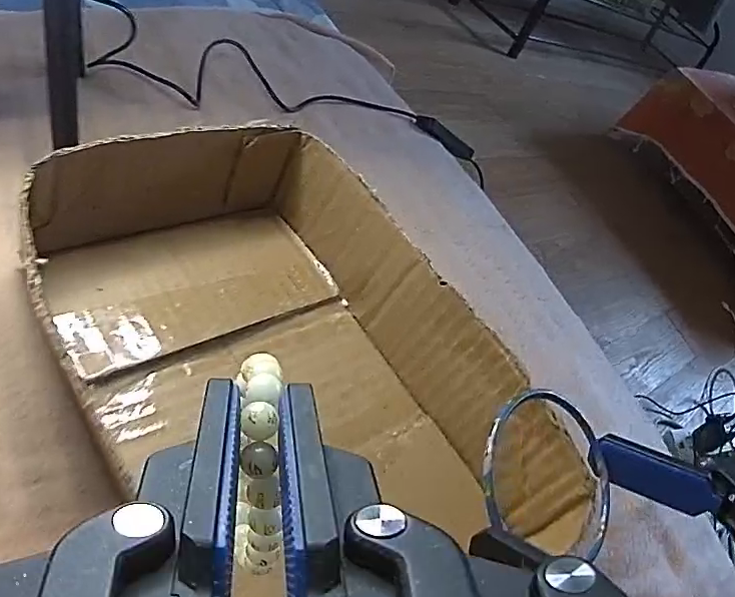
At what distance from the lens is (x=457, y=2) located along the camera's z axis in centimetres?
185.3

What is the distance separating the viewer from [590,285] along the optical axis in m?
1.111

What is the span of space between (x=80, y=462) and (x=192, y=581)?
0.638 feet

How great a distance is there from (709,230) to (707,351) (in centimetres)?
56.0

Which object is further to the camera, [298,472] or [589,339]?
[589,339]

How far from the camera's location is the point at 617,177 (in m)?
1.481

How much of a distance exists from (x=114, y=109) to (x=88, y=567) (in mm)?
385

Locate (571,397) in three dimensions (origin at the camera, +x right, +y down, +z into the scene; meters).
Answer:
(0.138, 0.066, 0.395)

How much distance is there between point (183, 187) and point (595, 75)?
2054 millimetres

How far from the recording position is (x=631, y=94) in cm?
206.1

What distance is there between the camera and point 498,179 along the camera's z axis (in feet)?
3.990

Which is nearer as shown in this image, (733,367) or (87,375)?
(87,375)

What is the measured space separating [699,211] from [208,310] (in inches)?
62.88

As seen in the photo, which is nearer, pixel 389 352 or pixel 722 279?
pixel 389 352

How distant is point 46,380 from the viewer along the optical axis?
0.250 meters

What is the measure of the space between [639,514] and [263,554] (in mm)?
312

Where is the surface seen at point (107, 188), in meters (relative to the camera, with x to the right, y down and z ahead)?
(-0.128, -0.054, 0.284)

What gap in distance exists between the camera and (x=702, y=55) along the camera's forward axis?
257.1cm

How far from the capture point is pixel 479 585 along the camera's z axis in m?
0.075

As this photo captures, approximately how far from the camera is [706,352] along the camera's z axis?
3.816 ft

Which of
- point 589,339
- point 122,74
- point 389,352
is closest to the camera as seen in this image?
point 389,352

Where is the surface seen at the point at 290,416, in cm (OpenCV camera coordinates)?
(-1.3, 2.1, 10.7)

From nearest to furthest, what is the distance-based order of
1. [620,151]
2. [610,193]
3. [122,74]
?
[122,74] → [610,193] → [620,151]
